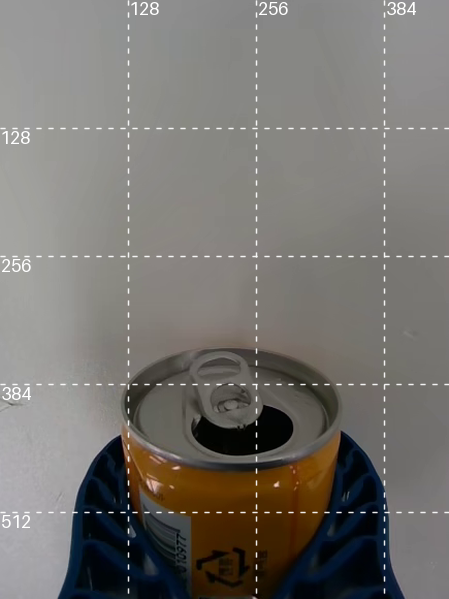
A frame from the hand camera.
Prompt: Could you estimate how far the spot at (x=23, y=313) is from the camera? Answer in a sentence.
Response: From the lens, the spot at (x=23, y=313) is about 14.5 centimeters away.

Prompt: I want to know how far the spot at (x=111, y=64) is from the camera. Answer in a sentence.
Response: Looking through the camera, the spot at (x=111, y=64) is about 12.0 centimeters away.

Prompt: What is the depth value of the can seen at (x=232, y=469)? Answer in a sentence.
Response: The can seen at (x=232, y=469) lies at roughly 8.5 centimeters from the camera.

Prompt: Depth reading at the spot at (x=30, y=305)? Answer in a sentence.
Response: The camera's distance to the spot at (x=30, y=305) comes out to 14.4 centimeters.

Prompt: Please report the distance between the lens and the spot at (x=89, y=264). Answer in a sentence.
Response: Relative to the camera, the spot at (x=89, y=264) sits at a depth of 13.6 centimeters.

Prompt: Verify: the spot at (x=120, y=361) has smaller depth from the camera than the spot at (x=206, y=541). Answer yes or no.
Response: no

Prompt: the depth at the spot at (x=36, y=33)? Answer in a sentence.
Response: The spot at (x=36, y=33) appears at a camera distance of 12.2 centimeters.

